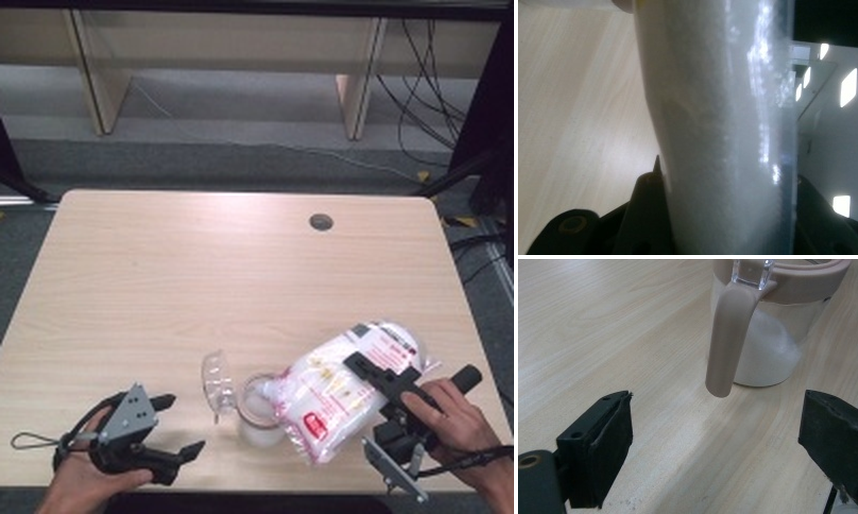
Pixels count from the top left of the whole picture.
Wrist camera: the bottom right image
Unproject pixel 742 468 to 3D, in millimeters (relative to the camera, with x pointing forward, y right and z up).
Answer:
(145, 35, -53)

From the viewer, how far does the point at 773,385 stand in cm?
18.7

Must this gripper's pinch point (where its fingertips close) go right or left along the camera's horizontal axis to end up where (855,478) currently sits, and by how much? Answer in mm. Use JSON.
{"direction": "right", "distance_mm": 36}

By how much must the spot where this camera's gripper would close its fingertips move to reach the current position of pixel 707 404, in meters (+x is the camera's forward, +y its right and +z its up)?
(0.063, 0.000, -0.007)

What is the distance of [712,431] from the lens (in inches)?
6.38

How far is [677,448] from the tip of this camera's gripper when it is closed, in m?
0.058

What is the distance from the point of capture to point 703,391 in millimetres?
184

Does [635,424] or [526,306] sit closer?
[635,424]

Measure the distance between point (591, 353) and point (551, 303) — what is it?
4.01 inches

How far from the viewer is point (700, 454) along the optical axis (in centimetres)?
15.2

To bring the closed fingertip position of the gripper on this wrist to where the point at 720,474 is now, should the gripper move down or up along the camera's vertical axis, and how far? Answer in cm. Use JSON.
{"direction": "down", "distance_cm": 4.7}

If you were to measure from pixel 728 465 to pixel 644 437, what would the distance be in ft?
0.195

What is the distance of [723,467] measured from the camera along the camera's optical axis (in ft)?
0.478

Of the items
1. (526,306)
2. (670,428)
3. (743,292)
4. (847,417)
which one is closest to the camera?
(847,417)

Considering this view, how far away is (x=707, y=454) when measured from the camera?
0.151 metres

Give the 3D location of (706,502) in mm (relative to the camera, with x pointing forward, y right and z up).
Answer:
(133, 11, -67)

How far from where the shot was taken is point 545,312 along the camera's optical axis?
0.248m

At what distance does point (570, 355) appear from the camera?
0.682 ft

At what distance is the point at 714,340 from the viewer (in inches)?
4.91

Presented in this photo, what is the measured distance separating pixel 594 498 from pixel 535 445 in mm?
111

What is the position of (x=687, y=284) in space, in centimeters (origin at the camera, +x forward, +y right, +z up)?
(29.2, 0.0, 13.0)

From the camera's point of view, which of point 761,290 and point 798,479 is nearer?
point 761,290

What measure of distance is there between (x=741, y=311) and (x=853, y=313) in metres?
0.220

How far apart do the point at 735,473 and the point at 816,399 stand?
0.258 ft

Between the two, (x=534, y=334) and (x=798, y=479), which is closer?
(x=798, y=479)

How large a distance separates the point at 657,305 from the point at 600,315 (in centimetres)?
6.2

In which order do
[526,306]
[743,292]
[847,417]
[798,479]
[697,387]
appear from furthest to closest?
[526,306]
[697,387]
[798,479]
[743,292]
[847,417]
